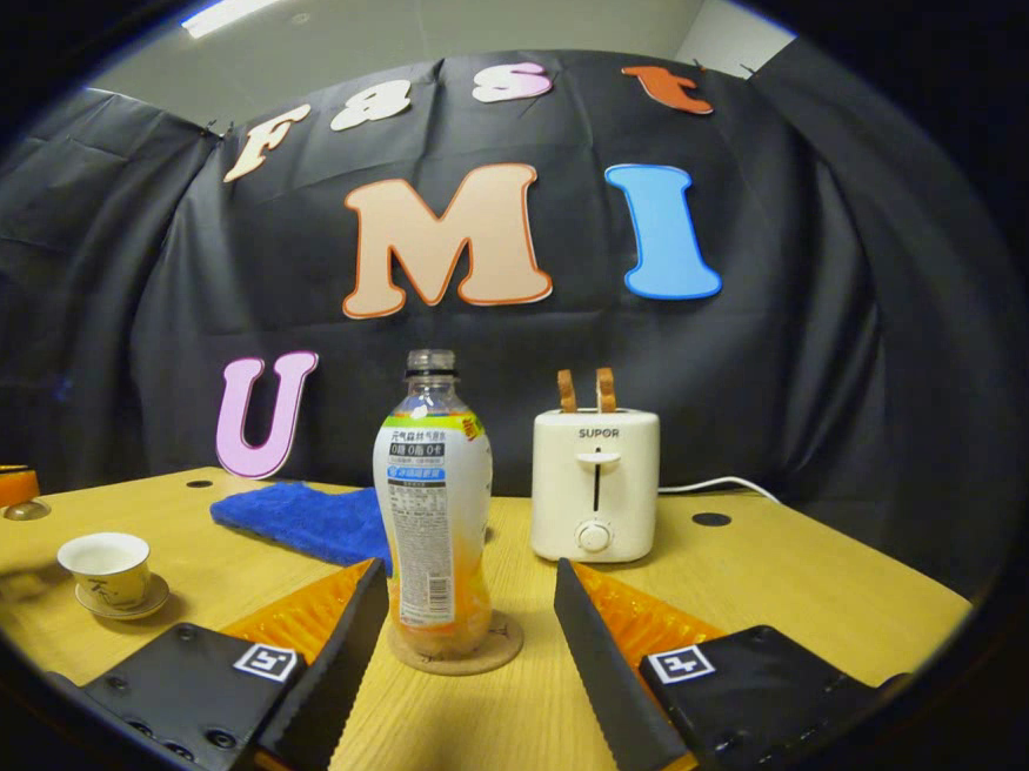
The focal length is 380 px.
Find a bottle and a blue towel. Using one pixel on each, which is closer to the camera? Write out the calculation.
Bottle: pixel (429, 460), depth ≈ 16.9 cm
Blue towel: pixel (325, 524), depth ≈ 38.2 cm
Comparison: 16.9 < 38.2
Closer to the camera: bottle
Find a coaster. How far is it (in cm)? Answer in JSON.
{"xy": [498, 648], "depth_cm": 20.8}
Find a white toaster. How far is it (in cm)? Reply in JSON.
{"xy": [592, 446], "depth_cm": 32.9}
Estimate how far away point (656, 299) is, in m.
0.54
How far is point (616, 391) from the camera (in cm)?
56.6
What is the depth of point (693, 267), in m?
0.51
